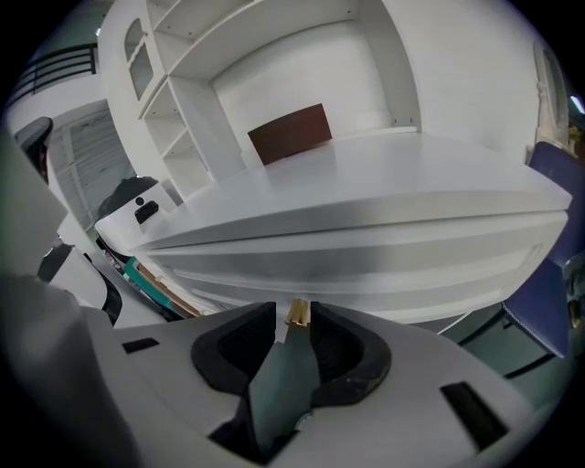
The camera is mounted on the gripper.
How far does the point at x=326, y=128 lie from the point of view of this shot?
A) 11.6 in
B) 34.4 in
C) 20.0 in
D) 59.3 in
A)
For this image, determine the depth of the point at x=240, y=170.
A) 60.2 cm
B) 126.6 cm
A)
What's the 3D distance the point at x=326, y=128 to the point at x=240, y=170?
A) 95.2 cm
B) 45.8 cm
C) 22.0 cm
B)
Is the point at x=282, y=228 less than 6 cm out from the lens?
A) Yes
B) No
B)
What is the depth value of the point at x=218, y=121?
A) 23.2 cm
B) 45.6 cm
B)
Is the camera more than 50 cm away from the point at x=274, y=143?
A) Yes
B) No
B)
